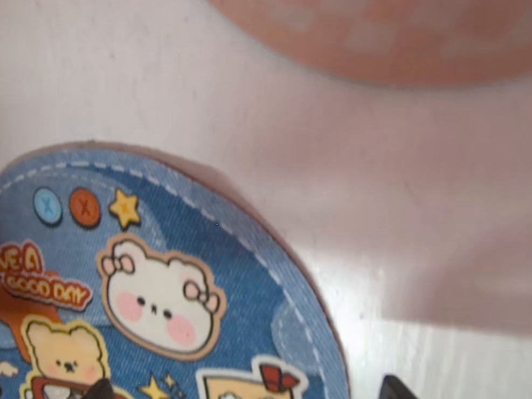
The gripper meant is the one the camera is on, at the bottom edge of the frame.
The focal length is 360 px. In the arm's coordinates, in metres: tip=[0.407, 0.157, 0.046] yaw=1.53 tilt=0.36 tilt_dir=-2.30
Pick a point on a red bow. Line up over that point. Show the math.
Red bow: pixel (280, 382)
Going straight down, the gripper lands at: (280, 329)
Offset right in the image: about 0.000 m
Offset up in the image: about -0.021 m
Image right, in the arm's axes = (cos(yaw), sin(yaw)) = (cos(1.53), sin(1.53)) = (0.041, 0.999)
Image up, in the arm's axes = (-sin(yaw), cos(yaw)) = (-0.999, 0.041)
Move = offset right * image right + offset up * image up = 0.000 * (0.041, 0.999) + (-0.021) * (-0.999, 0.041) = (0.021, -0.001) m
Goal = tip + move = (0.407, 0.157) + (0.021, -0.001) = (0.428, 0.156) m
Length of the move = sqrt(0.021^2 + (-0.001)^2) = 0.021 m
Lined up already (within 0.02 m)? 0.021 >= 0.02, so no
